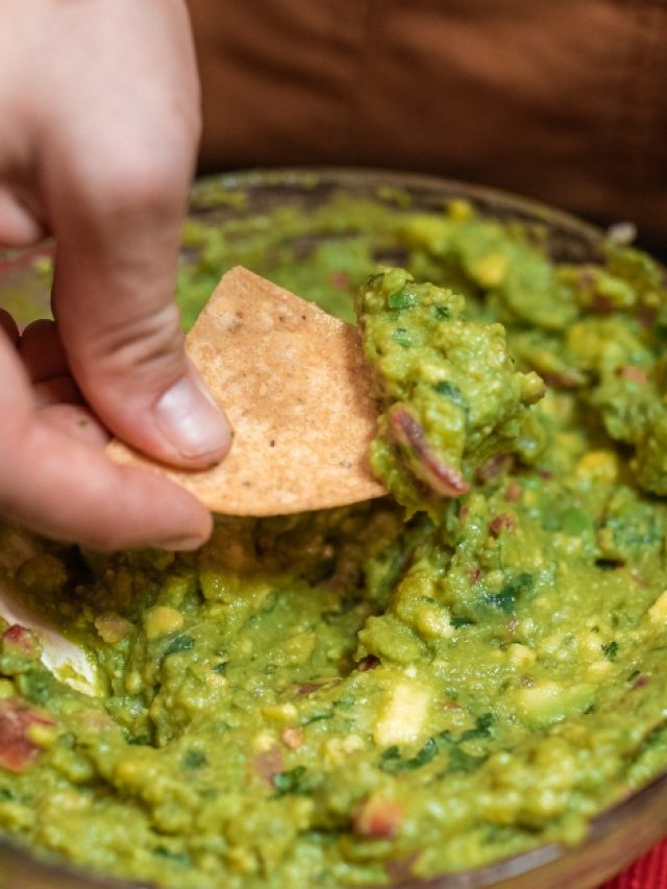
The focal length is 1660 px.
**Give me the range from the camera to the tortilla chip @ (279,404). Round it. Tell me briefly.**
The camera sees the tortilla chip @ (279,404) at a depth of 12 inches.

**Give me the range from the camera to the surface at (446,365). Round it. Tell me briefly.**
The camera sees the surface at (446,365) at a depth of 12 inches.

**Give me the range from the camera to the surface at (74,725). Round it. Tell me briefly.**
The camera sees the surface at (74,725) at a depth of 12 inches.

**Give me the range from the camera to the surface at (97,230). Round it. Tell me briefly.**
The camera sees the surface at (97,230) at a depth of 10 inches.

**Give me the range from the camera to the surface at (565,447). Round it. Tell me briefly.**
The camera sees the surface at (565,447) at a depth of 15 inches.

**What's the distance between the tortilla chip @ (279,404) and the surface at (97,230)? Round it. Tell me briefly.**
The tortilla chip @ (279,404) and the surface at (97,230) sit about 3 inches from each other.

